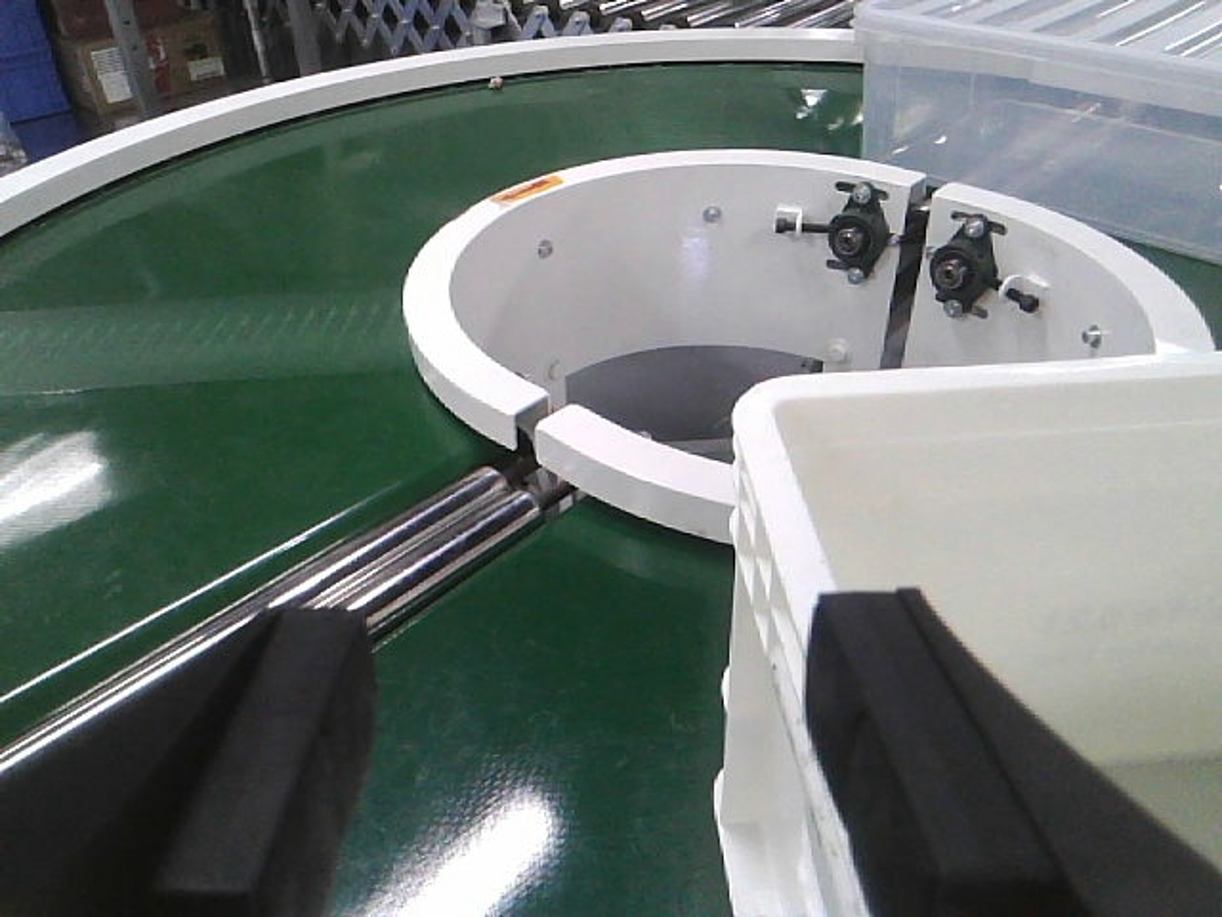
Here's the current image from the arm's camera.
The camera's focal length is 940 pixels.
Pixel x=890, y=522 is 16.4 centimetres above the table.
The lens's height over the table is 41.0 centimetres.
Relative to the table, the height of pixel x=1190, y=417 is 20.4 centimetres.
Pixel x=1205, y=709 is 4.1 centimetres above the table.
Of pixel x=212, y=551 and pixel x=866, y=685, pixel x=866, y=685 is higher.
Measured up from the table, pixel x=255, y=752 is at 33.0 centimetres.
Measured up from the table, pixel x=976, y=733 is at 33.3 centimetres.
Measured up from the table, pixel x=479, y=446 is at 0.0 centimetres.
